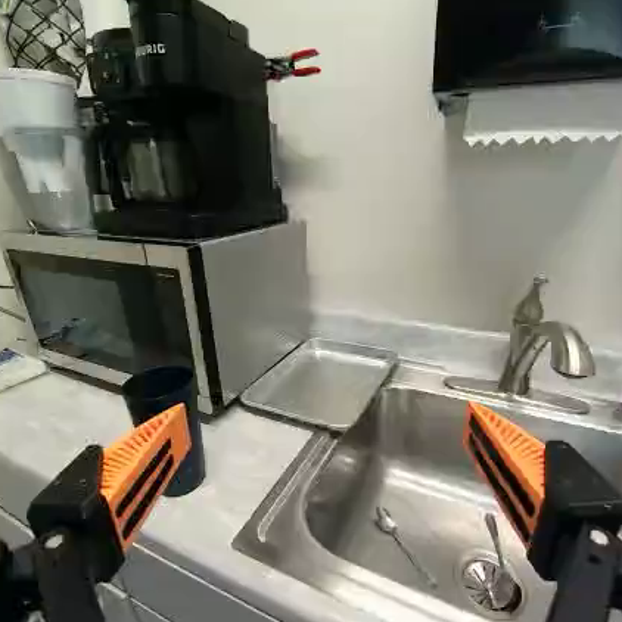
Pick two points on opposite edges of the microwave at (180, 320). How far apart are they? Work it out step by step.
Physical size ≈ 61.2 cm
Edge pixels: (30, 326), (309, 315)
Size in pixels = √((309 − 30)² + (326 − 315)²) = 279 px
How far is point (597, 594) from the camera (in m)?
0.09
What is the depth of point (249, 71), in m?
0.60
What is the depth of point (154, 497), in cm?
14.9
